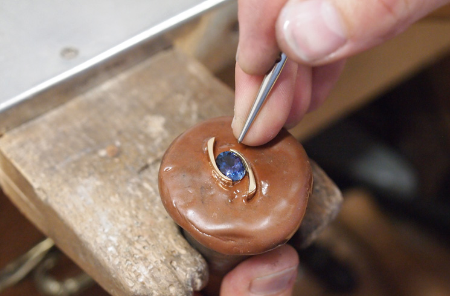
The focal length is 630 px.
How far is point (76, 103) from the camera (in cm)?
20.8
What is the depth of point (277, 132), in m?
0.173
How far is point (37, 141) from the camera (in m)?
0.198
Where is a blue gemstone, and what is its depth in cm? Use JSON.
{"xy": [231, 165], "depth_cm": 16.5}
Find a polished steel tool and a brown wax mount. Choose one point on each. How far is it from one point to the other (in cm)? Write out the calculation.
Polished steel tool: at (263, 93), depth: about 17.2 cm
Brown wax mount: at (232, 203), depth: about 16.2 cm
Gap across the image: about 3.0 cm
Depth gap = 17.2 - 16.2 = 1.0 cm
Distance = sqrt(gap across the image^2 + depth gap^2) = sqrt(3.0^2 + 1.0^2) = 3.2 cm
